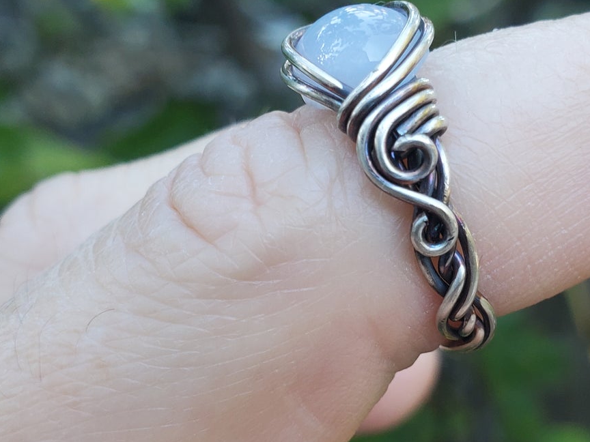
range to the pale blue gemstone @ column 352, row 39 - 3.3 inches
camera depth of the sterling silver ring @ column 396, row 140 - 3.2 inches
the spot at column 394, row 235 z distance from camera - 3.2 inches
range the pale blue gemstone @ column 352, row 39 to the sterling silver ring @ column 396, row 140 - 0.3 inches
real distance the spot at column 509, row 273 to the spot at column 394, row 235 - 0.4 inches
